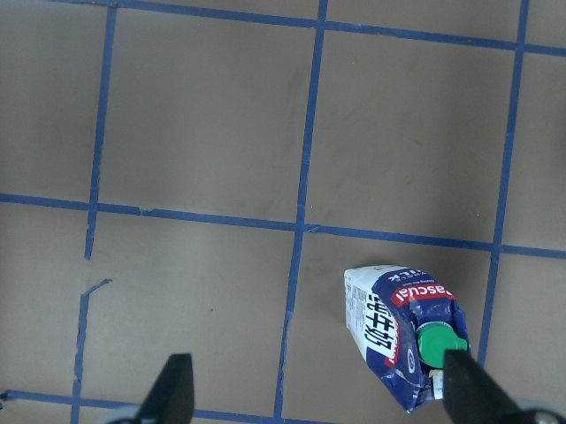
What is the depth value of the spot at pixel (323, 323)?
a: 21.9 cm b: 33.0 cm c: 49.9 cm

c

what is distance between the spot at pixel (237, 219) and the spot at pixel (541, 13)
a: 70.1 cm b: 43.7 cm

b

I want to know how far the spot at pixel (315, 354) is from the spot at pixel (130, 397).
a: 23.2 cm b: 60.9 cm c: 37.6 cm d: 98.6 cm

a

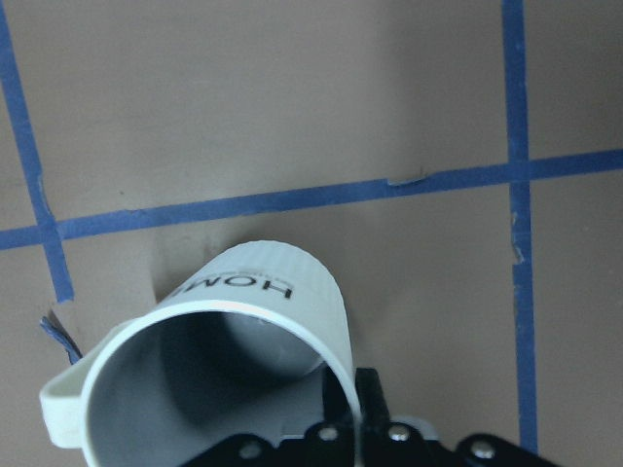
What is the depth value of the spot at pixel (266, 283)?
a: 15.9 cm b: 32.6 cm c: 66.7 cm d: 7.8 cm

a

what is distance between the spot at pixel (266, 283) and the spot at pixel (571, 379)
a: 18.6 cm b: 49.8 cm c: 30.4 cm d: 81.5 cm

a

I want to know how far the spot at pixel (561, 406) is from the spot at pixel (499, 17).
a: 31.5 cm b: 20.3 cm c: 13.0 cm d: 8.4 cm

b

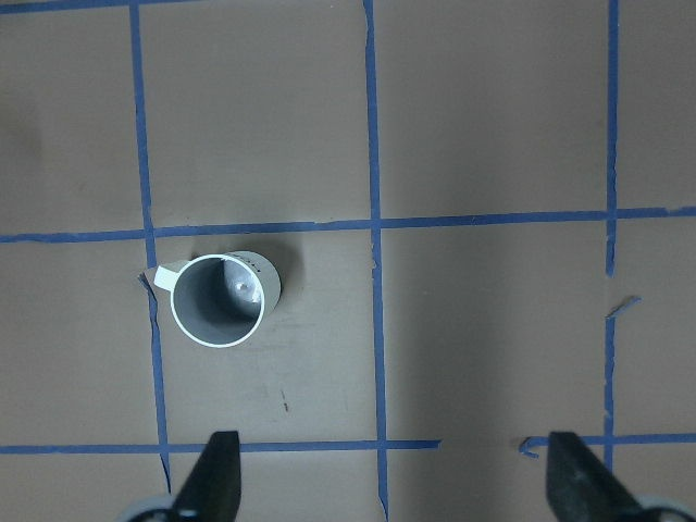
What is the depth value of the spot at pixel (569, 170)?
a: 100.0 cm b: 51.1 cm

b

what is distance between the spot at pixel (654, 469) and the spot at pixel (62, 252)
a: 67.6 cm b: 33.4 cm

a

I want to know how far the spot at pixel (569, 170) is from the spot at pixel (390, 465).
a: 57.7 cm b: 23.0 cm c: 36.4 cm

c

